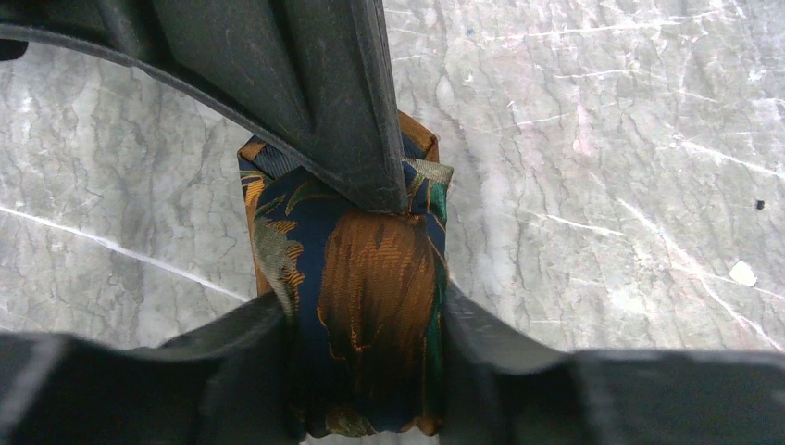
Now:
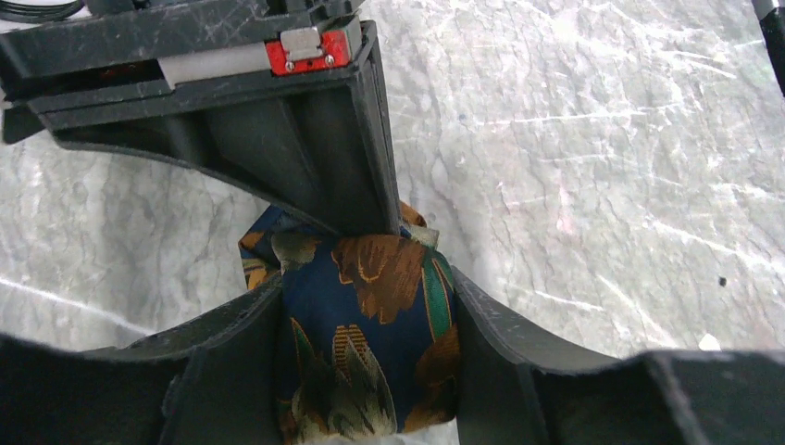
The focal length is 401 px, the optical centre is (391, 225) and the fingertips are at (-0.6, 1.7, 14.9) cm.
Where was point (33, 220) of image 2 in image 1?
[25, 146]
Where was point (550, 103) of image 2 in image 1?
[568, 14]
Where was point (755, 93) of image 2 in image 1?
out of view
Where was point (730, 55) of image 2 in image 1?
out of view
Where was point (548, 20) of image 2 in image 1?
out of view
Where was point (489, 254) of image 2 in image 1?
[498, 176]
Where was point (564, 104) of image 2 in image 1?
[584, 15]
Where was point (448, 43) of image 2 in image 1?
out of view
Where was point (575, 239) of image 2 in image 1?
[593, 160]
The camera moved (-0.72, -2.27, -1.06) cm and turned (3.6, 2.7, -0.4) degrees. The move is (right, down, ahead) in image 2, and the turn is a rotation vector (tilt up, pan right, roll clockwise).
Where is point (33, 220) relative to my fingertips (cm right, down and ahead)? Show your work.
Same point in image 1: (25, 146)
Lens distortion: small
Without the rotation = (25, 146) rotated by (-3.6, -2.7, 0.4) degrees = (-6, 166)
Parallax in y = 166 - 220 = -54 px
Pixels from centre = 166 - 225 = -59 px
Depth = (focal length * move down - pixels from centre * move ahead) / parallax = (401 * (-2.27) - (-59) * (-1.06)) / (-54) = (-910.27 - 62.54) / (-54) = -972.81 / (-54) = 18.0 cm
Right of the camera ~ -16.3 cm
Down from the camera ~ -0.2 cm
From the fingertips = (right, down, depth) - fingertips = (-16.3, -0.2, 18.0) - (-0.6, 1.7, 14.9) = (-15.7, -1.9, 3.1) cm
Would closing now pinch that exact spot? no
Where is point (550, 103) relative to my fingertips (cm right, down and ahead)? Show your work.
Same point in image 1: (568, 14)
Lens distortion: small
Without the rotation = (568, 14) rotated by (-3.6, -2.7, 0.4) degrees = (542, 50)
Parallax in y = 50 - 103 = -53 px
Pixels from centre = 50 - 225 = -175 px
Depth = (focal length * move down - pixels from centre * move ahead) / parallax = (401 * (-2.27) - (-175) * (-1.06)) / (-53) = (-910.27 - 185.5) / (-53) = -1095.77 / (-53) = 20.7 cm
Right of the camera = (x - centre x) * depth / focal length = (550 - 391) * 20.7 / 401 = 8.2 cm
Down from the camera = (y - centre y) * depth / focal length = (103 - 225) * 20.7 / 401 = -6.3 cm
From the fingertips = (right, down, depth) - fingertips = (8.2, -6.3, 20.7) - (-0.6, 1.7, 14.9) = (8.8, -8.0, 5.8) cm
Would closing now pinch that exact spot? no
